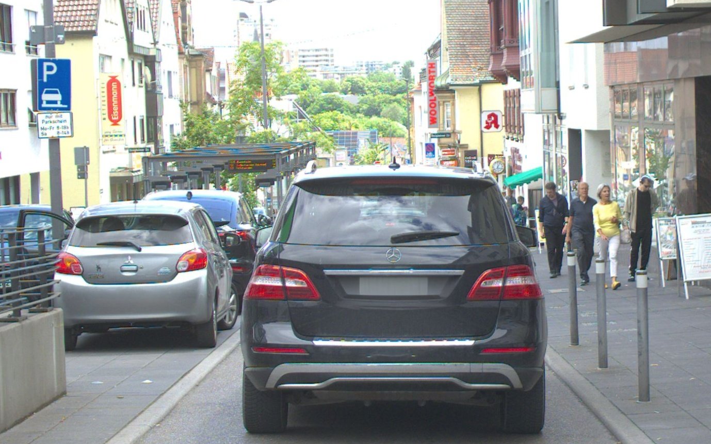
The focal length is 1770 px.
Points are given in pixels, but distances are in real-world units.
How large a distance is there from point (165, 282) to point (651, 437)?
24.2 feet

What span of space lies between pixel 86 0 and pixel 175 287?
192 feet

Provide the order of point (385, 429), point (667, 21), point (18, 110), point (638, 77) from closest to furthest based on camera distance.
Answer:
point (385, 429)
point (667, 21)
point (638, 77)
point (18, 110)

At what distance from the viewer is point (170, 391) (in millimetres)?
13758

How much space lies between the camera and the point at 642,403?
12.8 m

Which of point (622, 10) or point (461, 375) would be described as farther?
point (622, 10)

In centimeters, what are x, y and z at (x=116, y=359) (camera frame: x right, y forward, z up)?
(-228, 1690, -130)

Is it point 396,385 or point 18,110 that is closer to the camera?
point 396,385

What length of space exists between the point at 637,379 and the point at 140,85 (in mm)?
60978

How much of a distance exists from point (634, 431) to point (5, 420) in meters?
3.99

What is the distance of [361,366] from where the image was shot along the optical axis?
10369 millimetres

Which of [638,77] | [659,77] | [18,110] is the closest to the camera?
[659,77]

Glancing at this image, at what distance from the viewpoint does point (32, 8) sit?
5761 centimetres

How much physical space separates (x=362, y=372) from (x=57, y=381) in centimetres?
322

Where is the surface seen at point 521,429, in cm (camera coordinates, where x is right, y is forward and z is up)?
(103, 1090, -127)

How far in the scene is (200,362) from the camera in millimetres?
16224

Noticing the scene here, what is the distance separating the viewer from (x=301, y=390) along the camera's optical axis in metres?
10.4

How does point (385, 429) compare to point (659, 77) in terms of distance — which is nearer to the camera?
point (385, 429)

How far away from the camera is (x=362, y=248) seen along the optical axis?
10535 millimetres

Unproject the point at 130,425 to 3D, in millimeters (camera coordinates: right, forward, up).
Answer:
(-1486, 11704, -1337)

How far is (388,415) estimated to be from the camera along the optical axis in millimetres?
12440

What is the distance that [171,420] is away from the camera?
39.5 ft

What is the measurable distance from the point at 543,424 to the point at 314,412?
145 centimetres
